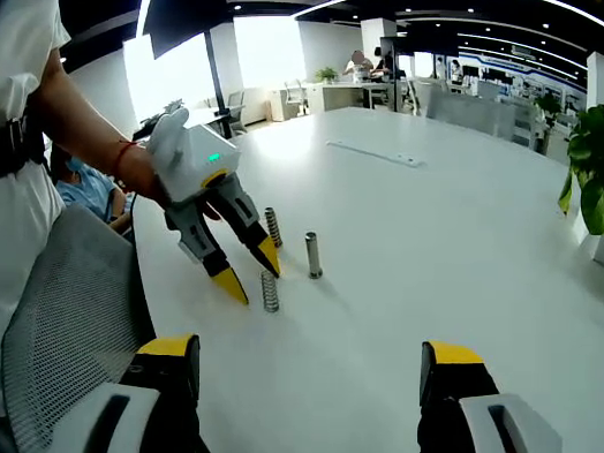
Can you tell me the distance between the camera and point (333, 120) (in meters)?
0.992

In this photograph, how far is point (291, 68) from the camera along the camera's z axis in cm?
448.8

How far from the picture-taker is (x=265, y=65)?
4.179 metres

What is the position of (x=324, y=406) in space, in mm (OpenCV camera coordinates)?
(18, 146, 160)

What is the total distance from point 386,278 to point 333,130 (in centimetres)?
69.6

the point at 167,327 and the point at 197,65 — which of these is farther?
the point at 197,65

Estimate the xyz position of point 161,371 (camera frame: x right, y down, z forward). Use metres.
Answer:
(-0.071, 0.074, 0.094)

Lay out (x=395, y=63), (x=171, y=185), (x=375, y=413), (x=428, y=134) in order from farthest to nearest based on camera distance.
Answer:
(x=395, y=63) → (x=428, y=134) → (x=171, y=185) → (x=375, y=413)

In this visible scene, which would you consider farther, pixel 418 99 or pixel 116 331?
pixel 418 99

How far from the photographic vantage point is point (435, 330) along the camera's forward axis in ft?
0.656

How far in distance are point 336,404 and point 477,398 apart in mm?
125

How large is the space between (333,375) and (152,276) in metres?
0.284

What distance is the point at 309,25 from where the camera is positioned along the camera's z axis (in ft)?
13.751

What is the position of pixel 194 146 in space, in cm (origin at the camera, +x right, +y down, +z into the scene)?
(-9.2, -6.8, 18.7)

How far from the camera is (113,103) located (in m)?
2.802

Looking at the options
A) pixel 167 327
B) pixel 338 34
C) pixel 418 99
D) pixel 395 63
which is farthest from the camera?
pixel 338 34

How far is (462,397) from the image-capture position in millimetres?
74

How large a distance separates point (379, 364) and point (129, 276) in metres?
0.378

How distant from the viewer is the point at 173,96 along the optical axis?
341.8 cm

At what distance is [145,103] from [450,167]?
4.489 metres

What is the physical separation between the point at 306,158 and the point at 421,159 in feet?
0.967

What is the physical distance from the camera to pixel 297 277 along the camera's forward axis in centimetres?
28.6

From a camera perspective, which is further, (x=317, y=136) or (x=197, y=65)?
(x=197, y=65)
